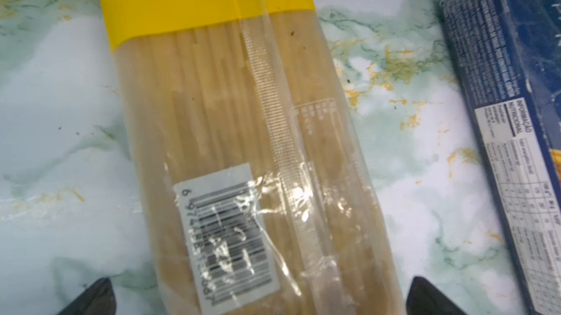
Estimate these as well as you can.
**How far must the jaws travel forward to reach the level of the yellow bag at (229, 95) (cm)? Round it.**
About 3 cm

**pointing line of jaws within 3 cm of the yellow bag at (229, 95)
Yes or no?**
No

